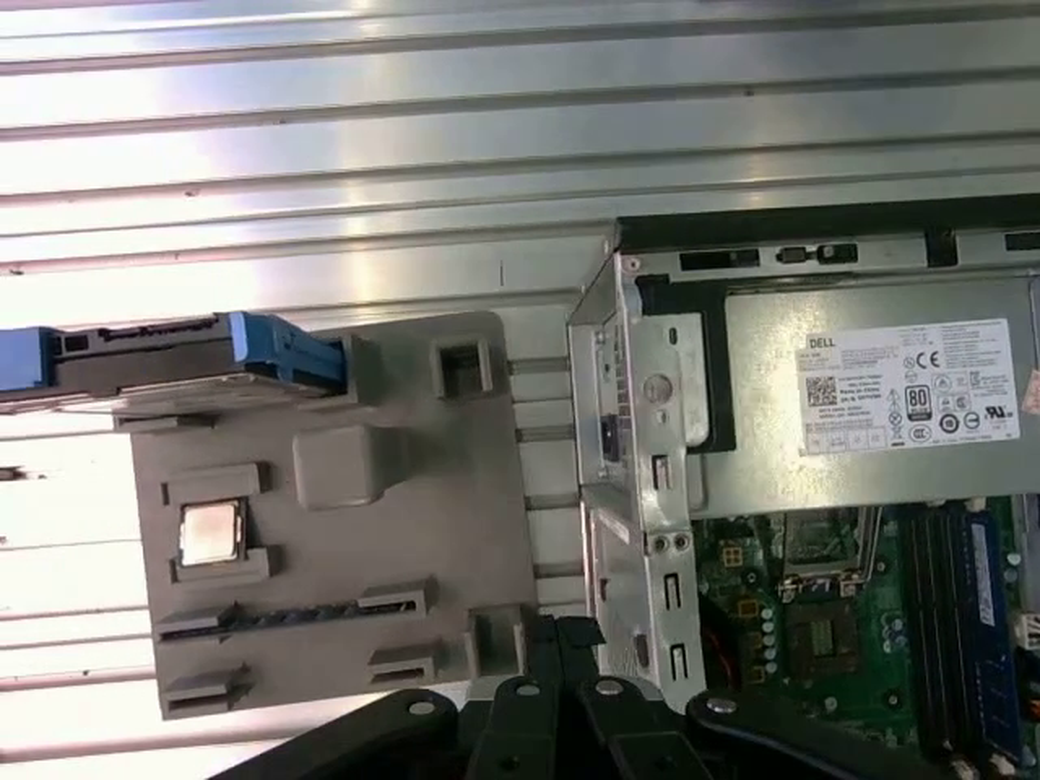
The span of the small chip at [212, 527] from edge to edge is 3.4 centimeters.
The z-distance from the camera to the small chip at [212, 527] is 35.5 centimeters.
